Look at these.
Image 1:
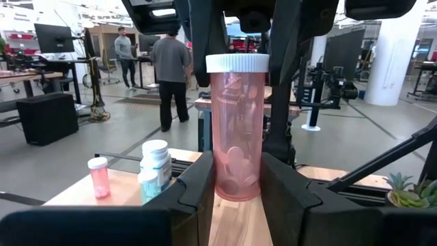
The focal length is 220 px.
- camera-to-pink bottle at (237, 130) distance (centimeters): 9
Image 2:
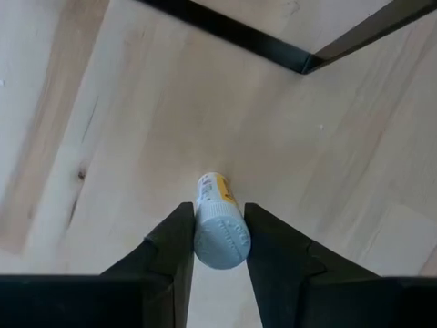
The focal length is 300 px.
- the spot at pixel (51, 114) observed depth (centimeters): 16
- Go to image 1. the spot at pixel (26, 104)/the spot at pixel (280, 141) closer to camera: spot at pixel (280, 141)
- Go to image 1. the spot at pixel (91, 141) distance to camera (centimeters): 287
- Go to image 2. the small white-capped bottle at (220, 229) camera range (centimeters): 9
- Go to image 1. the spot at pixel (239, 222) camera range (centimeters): 50
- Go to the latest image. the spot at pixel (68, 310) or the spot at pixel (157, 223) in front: spot at pixel (68, 310)
